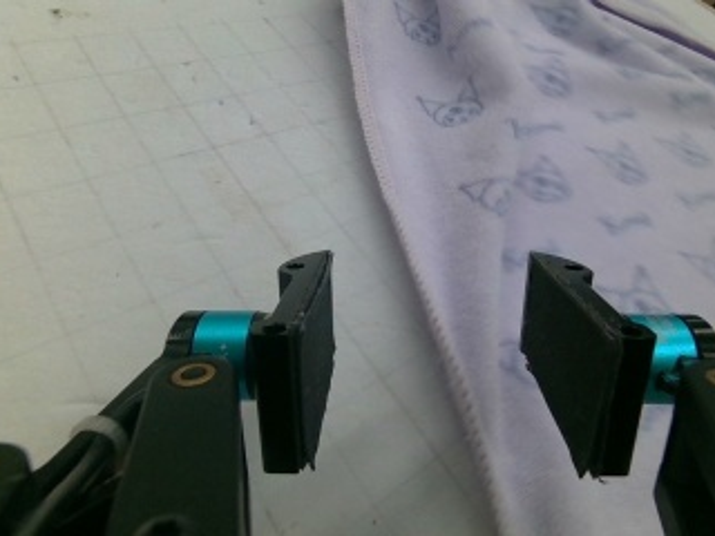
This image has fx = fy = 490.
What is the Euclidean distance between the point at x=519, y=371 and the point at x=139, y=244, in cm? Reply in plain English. The actual distance between the point at x=519, y=371 and the point at x=139, y=244 is close to 11.0 centimeters.
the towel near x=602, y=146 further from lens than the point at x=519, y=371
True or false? True.
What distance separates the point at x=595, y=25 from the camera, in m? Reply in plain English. The z-distance from the camera to the point at x=595, y=25 is 0.291 meters.
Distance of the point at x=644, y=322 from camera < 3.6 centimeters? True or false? False.
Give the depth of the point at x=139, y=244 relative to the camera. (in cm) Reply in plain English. From the viewpoint of this photo, the point at x=139, y=244 is 13.7 centimeters away.
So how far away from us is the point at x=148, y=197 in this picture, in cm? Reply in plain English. The distance between the lens and the point at x=148, y=197 is 14.7 centimeters.
